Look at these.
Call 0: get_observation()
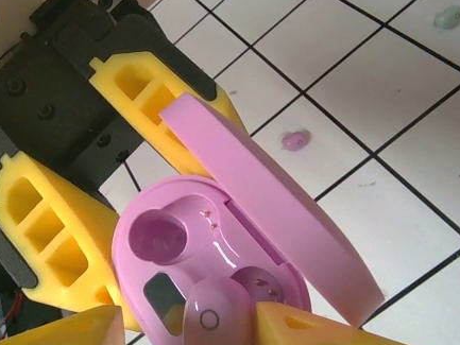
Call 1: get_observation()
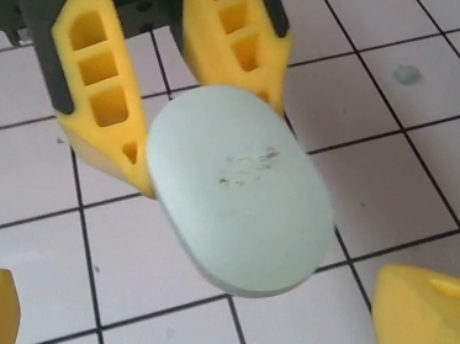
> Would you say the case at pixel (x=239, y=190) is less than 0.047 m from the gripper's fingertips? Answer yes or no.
yes
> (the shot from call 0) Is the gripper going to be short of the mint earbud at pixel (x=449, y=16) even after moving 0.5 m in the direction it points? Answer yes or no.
no
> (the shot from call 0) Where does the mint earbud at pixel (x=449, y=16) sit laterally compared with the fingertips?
0.237 m to the right
